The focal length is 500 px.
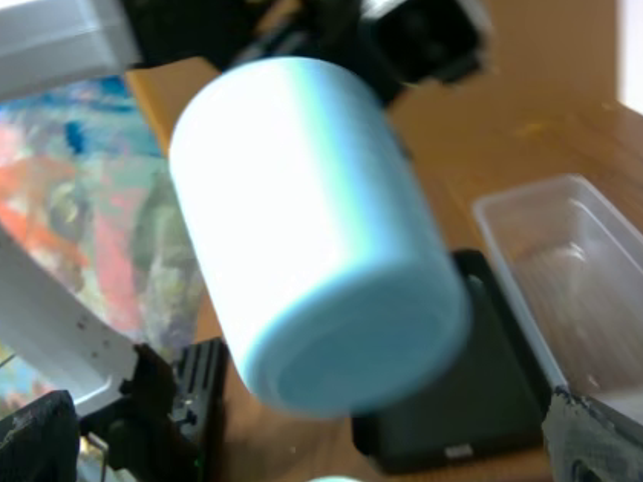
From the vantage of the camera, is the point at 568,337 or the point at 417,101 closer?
the point at 568,337

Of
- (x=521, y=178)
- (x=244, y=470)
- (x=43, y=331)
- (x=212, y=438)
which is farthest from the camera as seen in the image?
(x=521, y=178)

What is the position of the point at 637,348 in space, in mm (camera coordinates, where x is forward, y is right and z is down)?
(490, 313, 106)

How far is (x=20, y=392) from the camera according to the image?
52.49 inches

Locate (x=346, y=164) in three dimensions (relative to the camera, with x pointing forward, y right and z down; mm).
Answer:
(122, 6, -19)

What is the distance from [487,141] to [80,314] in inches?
31.30

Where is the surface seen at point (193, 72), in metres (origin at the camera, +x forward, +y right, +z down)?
(0.894, -0.230, -0.303)

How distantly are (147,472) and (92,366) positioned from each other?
0.134 meters

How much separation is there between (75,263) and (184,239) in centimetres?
24.4

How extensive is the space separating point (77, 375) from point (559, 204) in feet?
1.826

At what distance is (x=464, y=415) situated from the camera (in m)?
0.488

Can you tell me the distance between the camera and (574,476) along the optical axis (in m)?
0.083

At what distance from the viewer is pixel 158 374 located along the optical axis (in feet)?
1.620

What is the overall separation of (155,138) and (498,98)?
2.140 ft

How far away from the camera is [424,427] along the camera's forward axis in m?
0.491

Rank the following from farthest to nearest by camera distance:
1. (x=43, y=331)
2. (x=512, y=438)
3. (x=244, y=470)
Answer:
(x=244, y=470) > (x=512, y=438) > (x=43, y=331)

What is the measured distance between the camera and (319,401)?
127 millimetres

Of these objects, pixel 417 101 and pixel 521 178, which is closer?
pixel 521 178

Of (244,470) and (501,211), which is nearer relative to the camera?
(244,470)

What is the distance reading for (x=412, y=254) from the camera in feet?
0.361

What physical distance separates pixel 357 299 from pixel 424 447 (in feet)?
1.272

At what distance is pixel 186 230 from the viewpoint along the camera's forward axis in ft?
3.503

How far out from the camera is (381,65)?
0.767ft
